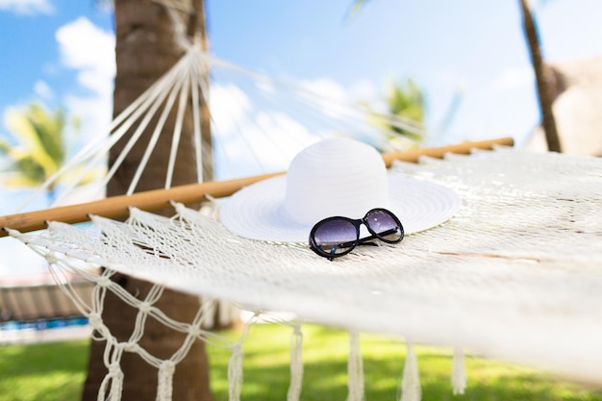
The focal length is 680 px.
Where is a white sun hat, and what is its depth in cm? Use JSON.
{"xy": [333, 195], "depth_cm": 107.5}
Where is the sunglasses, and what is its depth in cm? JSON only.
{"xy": [349, 233], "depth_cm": 98.7}
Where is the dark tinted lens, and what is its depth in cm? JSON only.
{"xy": [335, 237], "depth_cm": 97.9}
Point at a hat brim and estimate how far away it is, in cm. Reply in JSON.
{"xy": [279, 227], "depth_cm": 109.9}
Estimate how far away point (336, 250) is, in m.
0.970
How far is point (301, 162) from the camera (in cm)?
111.0
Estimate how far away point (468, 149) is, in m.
1.535
